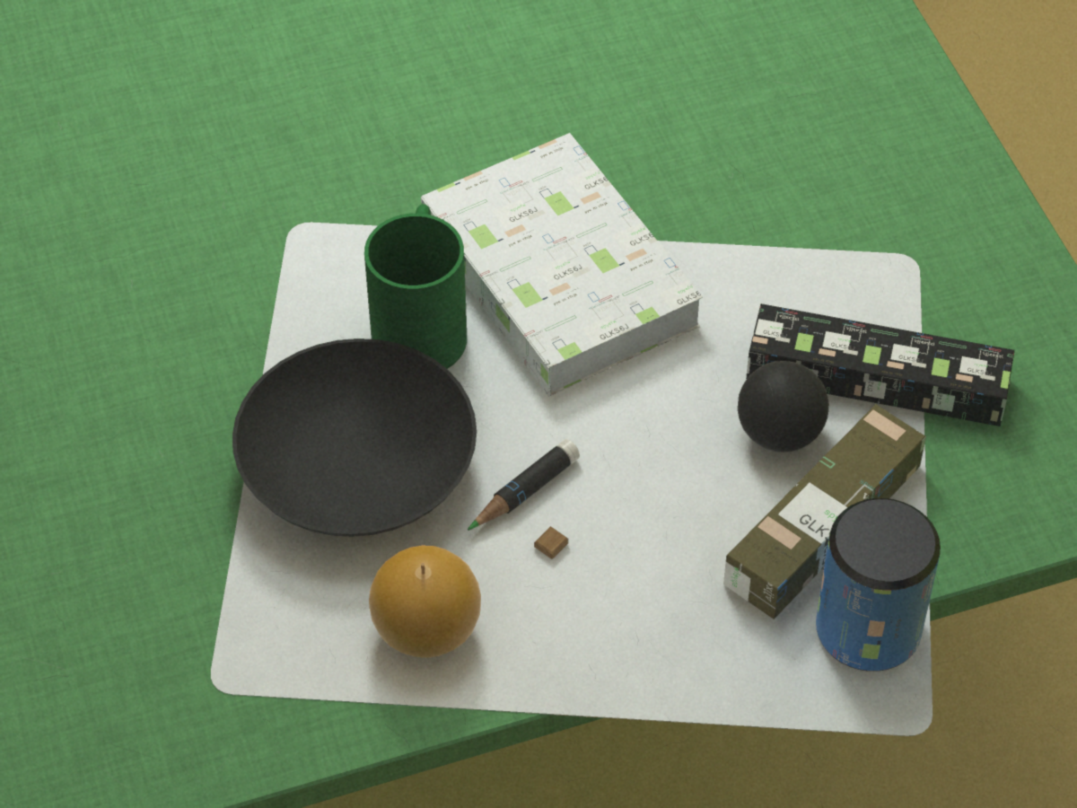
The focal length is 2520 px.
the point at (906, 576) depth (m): 1.65
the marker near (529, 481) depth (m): 1.82
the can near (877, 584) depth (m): 1.65
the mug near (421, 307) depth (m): 1.83
